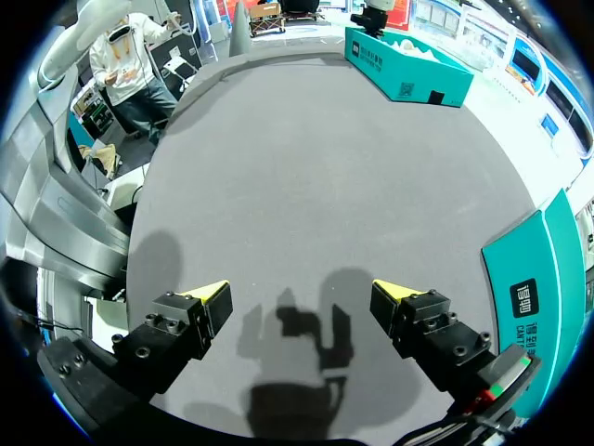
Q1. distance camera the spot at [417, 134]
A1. 13.5 inches or so.

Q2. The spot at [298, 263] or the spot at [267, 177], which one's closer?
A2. It's the spot at [298, 263].

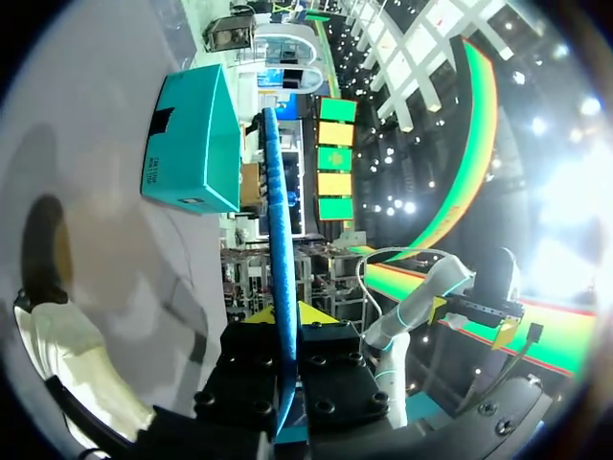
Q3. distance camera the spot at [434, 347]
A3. 153.6 inches or so.

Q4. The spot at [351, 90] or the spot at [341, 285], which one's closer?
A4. It's the spot at [341, 285].

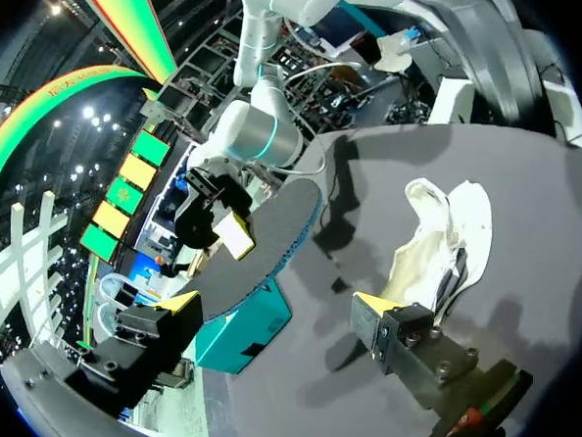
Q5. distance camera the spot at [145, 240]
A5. 212.0 inches or so.

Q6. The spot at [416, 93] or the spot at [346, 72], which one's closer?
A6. It's the spot at [416, 93].

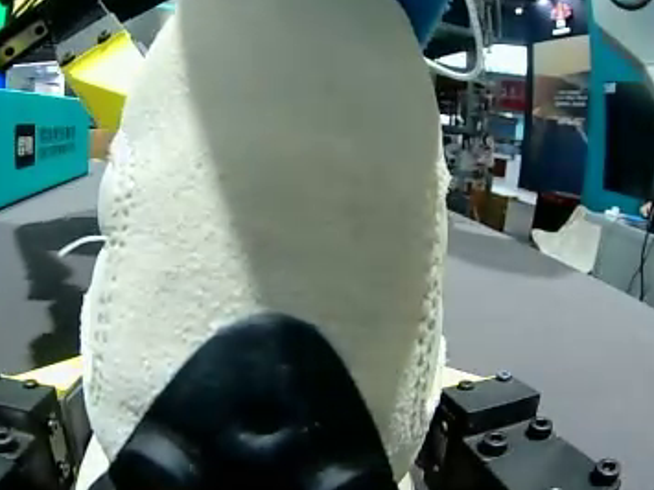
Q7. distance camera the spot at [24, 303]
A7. 6.5 inches or so.

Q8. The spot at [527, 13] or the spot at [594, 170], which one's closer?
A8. It's the spot at [594, 170].

